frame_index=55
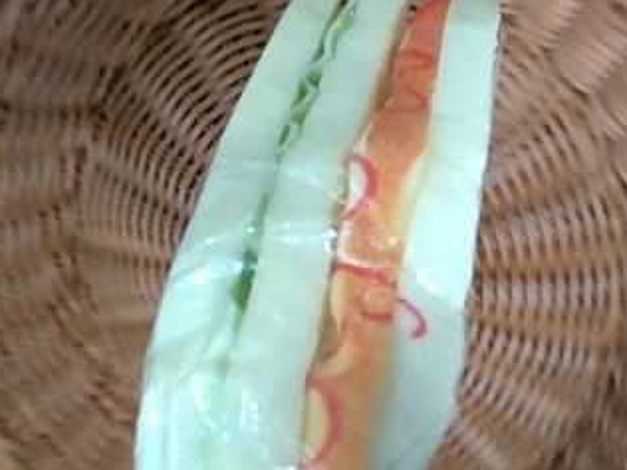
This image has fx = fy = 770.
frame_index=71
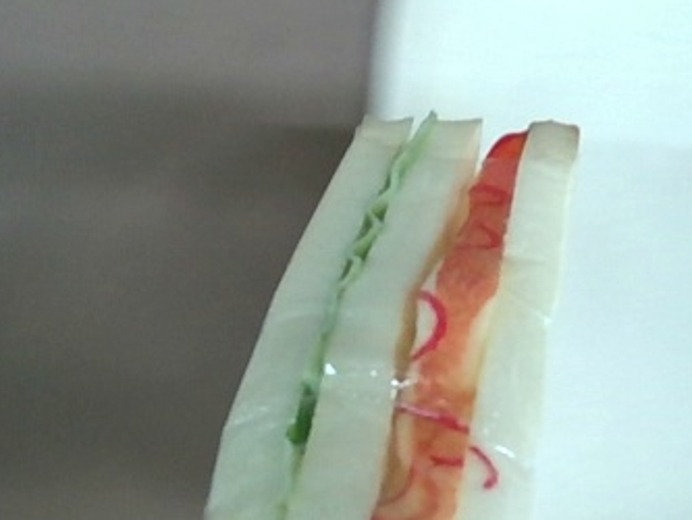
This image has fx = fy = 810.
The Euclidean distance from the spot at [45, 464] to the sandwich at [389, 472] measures ten inches.
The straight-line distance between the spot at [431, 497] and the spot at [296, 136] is eight inches.
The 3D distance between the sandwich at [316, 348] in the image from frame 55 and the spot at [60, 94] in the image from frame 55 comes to eight inches.
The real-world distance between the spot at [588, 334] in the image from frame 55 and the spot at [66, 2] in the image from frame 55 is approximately eight inches.
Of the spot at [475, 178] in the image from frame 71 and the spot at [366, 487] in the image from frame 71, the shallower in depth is the spot at [366, 487] in the image from frame 71.
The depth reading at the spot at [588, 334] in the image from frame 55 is eleven inches.
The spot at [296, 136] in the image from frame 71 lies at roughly eleven inches from the camera.
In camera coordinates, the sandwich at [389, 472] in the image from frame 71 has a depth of four inches.
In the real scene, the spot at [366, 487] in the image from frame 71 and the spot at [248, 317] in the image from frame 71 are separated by eight inches, point to point.
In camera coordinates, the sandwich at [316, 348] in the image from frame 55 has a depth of four inches.
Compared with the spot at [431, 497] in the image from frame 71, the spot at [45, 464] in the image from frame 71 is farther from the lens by nine inches.
